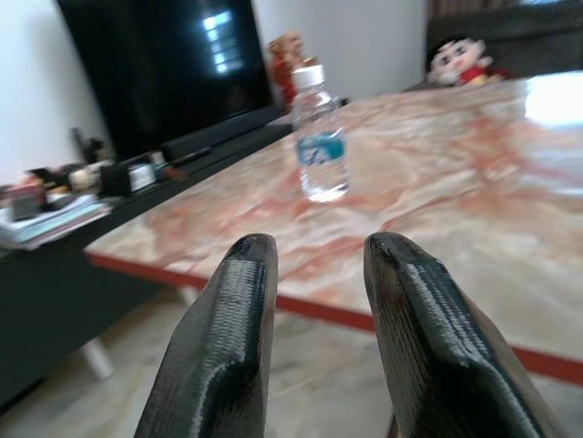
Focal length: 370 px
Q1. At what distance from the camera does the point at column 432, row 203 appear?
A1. 354mm

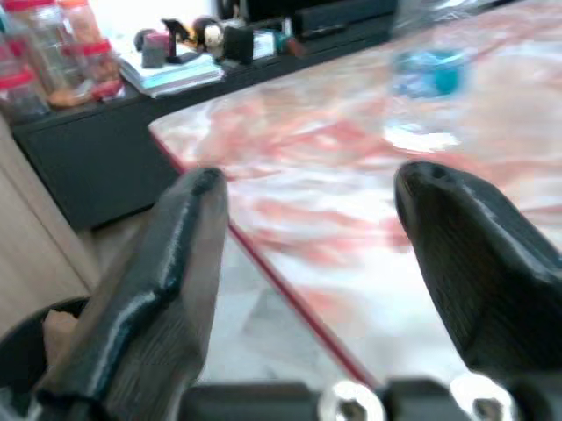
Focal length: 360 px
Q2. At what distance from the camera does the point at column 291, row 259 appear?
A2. 205mm

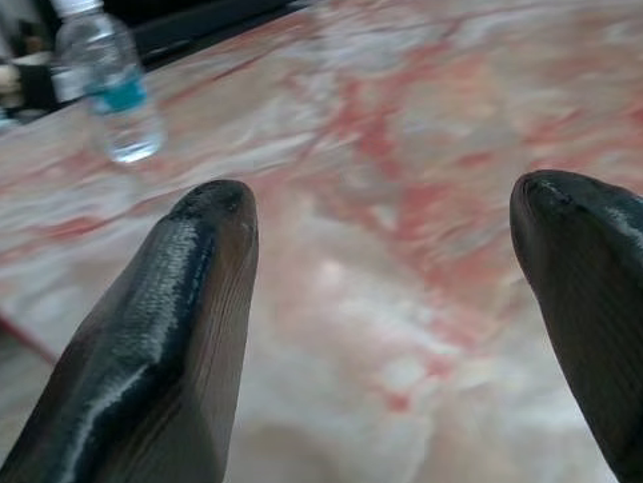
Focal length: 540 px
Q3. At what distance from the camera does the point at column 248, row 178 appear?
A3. 389mm

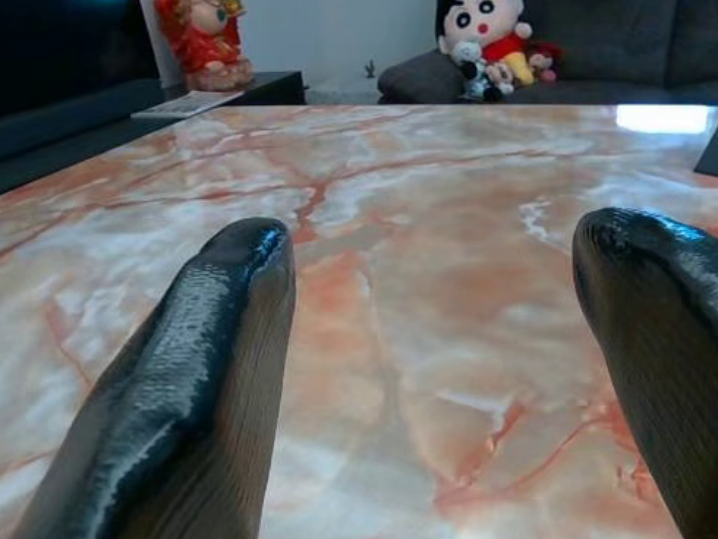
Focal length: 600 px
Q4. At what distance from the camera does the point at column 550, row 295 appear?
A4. 317mm

